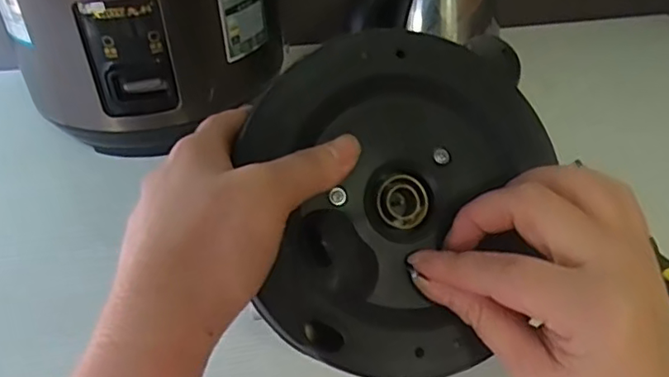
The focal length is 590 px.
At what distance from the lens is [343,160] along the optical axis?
0.814 ft

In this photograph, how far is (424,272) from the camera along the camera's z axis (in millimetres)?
246

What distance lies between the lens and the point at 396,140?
0.874 ft

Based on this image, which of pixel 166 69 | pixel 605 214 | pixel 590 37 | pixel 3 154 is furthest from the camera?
pixel 3 154

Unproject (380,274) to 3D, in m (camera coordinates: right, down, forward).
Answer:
(0.020, 0.037, 0.252)

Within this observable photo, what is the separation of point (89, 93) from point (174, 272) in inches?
16.24

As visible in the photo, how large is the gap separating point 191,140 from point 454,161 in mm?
117

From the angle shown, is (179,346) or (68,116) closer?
(179,346)

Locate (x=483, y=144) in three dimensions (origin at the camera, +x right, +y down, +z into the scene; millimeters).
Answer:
(68, -20, 270)

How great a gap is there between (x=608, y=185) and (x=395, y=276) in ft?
0.306

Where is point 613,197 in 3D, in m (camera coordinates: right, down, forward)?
(0.109, 0.003, 0.231)

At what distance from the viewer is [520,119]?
0.275 m

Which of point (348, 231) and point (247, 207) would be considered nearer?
point (247, 207)

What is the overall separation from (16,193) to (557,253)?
110.7cm

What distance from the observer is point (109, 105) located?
0.528 meters

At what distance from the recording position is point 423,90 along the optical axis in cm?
26.6

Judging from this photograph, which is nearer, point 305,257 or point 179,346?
point 179,346

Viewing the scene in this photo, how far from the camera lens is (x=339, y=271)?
247 millimetres

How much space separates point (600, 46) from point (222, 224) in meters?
0.679

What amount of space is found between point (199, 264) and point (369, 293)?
0.083 meters

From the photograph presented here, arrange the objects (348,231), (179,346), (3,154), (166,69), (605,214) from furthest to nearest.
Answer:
(3,154), (166,69), (348,231), (605,214), (179,346)

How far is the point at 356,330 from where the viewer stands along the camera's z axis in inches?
9.59

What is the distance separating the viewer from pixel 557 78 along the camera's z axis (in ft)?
2.238
